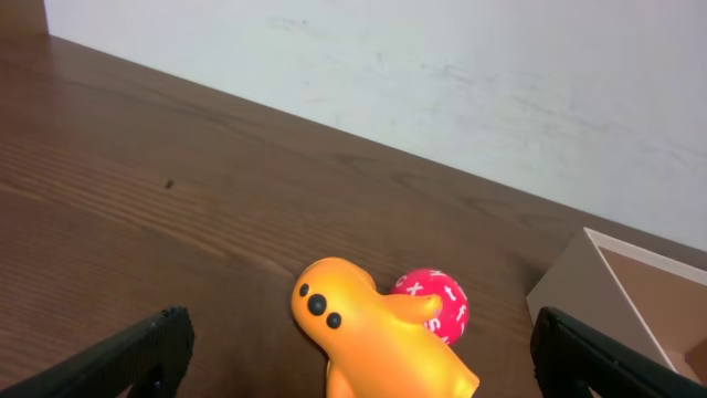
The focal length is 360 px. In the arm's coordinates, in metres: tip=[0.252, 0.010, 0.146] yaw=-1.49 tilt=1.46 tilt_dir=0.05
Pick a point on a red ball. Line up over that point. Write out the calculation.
Red ball: pixel (425, 281)
Spot straight below the gripper: below the image
Offset right in the image ≈ 0.089 m
Offset up in the image ≈ 0.137 m
Image right, in the arm's axes = (cos(yaw), sin(yaw)) = (cos(-1.49), sin(-1.49)) = (0.081, -0.997)
Image up, in the arm's axes = (-sin(yaw), cos(yaw)) = (0.997, 0.081)
Move = offset right × image right + offset up × image up = 0.089 × (0.081, -0.997) + 0.137 × (0.997, 0.081) = (0.144, -0.078) m
Target = tip + move = (0.252, 0.010) + (0.144, -0.078) = (0.396, -0.068) m
Length of the move = √(0.144² + (-0.078)²) = 0.164 m
Lined up already (within 0.02 m)? 0.164 ≥ 0.02, so no
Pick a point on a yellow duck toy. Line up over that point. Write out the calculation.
Yellow duck toy: pixel (391, 360)
Spot straight below the gripper: below the image
Offset right in the image ≈ 0.058 m
Offset up in the image ≈ 0.068 m
Image right, in the arm's axes = (cos(yaw), sin(yaw)) = (cos(-1.49), sin(-1.49)) = (0.081, -0.997)
Image up, in the arm's axes = (-sin(yaw), cos(yaw)) = (0.997, 0.081)
Move = offset right × image right + offset up × image up = 0.058 × (0.081, -0.997) + 0.068 × (0.997, 0.081) = (0.072, -0.052) m
Target = tip + move = (0.252, 0.010) + (0.072, -0.052) = (0.324, -0.042) m
Length of the move = √(0.072² + (-0.052)²) = 0.089 m
Lined up already (within 0.02 m)? 0.089 ≥ 0.02, so no
